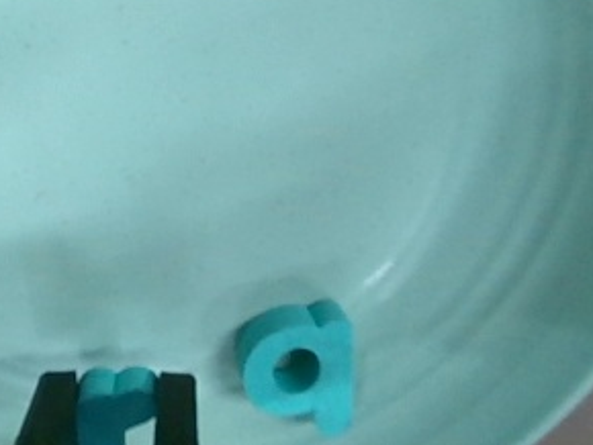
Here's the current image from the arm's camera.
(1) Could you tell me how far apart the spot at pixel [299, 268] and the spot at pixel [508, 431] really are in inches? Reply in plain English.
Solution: Straight line: 2.3 inches.
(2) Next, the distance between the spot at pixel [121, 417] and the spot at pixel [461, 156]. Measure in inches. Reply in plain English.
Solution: About 3.3 inches.
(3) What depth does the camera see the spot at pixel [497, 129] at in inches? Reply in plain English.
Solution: About 6.4 inches.
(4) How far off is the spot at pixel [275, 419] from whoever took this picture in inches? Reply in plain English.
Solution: Close to 7.3 inches.
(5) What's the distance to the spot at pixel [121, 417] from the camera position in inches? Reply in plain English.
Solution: It's roughly 5.9 inches from the lens.
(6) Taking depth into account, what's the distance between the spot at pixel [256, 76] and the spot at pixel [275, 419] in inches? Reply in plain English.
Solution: They're about 3.3 inches apart.
